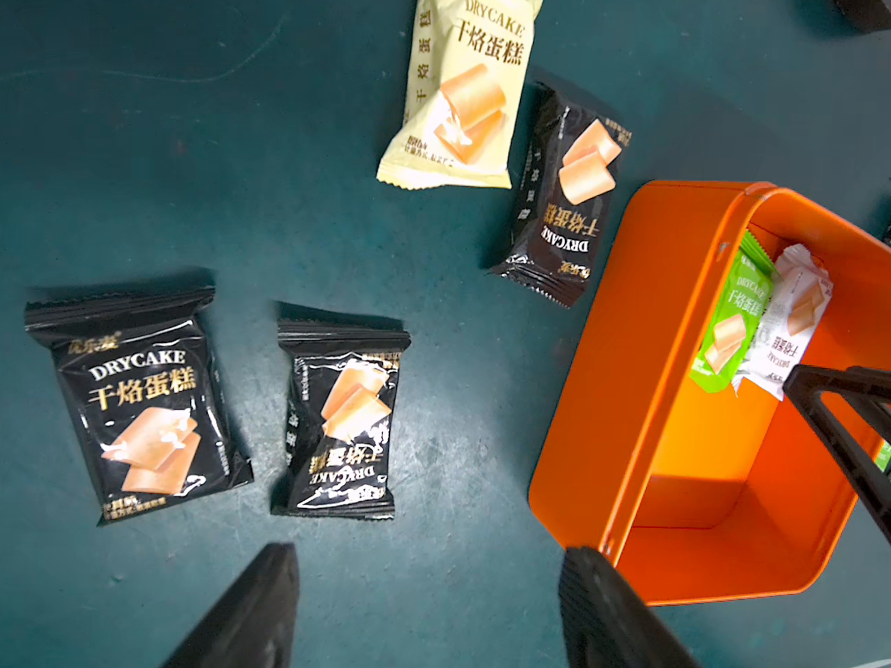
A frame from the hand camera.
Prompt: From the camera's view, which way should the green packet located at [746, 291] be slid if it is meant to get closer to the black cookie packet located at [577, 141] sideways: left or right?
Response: Left.

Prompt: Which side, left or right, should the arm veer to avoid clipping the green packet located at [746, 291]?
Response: Left.

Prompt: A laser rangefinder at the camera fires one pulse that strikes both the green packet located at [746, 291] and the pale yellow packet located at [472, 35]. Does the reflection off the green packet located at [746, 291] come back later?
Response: Yes.

